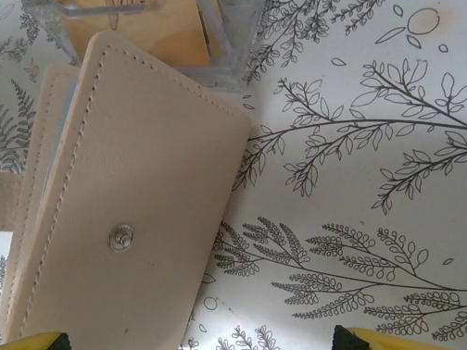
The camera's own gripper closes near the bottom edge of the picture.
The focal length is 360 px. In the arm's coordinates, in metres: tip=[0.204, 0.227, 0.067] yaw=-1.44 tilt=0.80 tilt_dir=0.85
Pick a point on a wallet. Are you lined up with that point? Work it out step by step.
Wallet: at (112, 213)
Where the gripper would land if lowered vertically: (281, 315)
Error right in the image: about -0.027 m
Error up in the image: about 0.036 m
Image right, in the arm's axes = (cos(yaw), sin(yaw)) = (cos(-1.44), sin(-1.44)) = (0.130, -0.991)
Image up, in the arm's axes = (-sin(yaw), cos(yaw)) = (0.991, 0.130)
Move = error right * image right + error up * image up = -0.027 * (0.130, -0.991) + 0.036 * (0.991, 0.130) = (0.032, 0.031) m
Goal = tip + move = (0.204, 0.227) + (0.032, 0.031) = (0.236, 0.258) m
Distance to move = sqrt(0.032^2 + 0.031^2) = 0.045 m
Lined up (within 0.02 m)? 0.045 >= 0.02, so no
